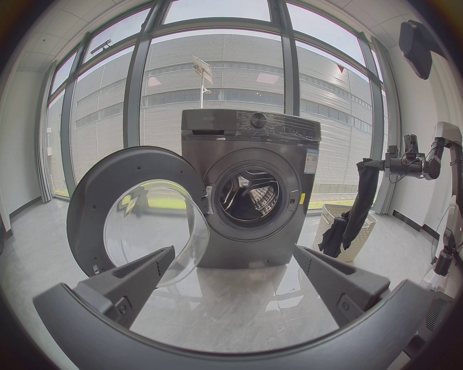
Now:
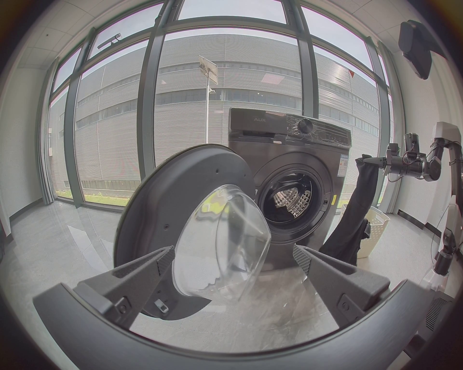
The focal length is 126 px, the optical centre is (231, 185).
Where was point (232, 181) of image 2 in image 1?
[165, 176]
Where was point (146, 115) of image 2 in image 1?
[131, 118]
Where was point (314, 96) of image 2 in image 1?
[294, 92]
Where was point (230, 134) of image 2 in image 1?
[182, 133]
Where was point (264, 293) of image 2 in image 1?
[229, 291]
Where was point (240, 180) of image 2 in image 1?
[175, 176]
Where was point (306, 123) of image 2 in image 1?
[258, 117]
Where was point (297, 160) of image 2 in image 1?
[252, 156]
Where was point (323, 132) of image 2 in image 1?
[281, 126]
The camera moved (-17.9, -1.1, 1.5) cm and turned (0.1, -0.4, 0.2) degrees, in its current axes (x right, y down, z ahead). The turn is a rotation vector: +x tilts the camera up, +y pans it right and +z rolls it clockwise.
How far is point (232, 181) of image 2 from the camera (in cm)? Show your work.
In image 1: (165, 176)
Lens distortion: too large to triangulate
Depth by eye: about 29.1 cm
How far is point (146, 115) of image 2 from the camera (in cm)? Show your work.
In image 1: (131, 118)
Lens distortion: too large to triangulate
Depth by eye: about 86.2 cm
